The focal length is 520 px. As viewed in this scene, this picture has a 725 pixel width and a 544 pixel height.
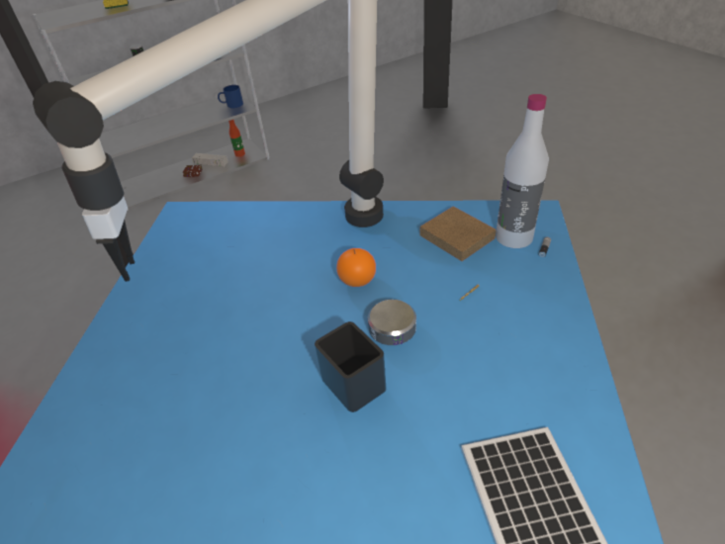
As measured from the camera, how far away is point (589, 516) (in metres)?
0.649

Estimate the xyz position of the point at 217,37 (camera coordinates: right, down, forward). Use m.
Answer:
(-0.204, -0.330, 0.733)

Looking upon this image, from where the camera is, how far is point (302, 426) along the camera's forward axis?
789mm

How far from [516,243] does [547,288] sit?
4.90 inches

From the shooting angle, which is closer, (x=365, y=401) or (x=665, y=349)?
(x=365, y=401)

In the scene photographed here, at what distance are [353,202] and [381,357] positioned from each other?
0.460 meters

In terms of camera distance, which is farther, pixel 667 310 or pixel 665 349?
pixel 667 310

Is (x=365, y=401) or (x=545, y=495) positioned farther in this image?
(x=365, y=401)

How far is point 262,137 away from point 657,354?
2.130 m

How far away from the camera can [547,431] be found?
739 millimetres

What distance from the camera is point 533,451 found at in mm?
715

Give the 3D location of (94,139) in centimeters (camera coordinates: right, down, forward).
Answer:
(-35.0, -17.2, 67.9)

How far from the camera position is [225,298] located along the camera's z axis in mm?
1010

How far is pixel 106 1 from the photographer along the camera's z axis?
7.213 feet

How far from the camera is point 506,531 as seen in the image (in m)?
0.640

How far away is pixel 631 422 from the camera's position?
1.579 meters

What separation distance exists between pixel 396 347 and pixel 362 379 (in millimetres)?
143
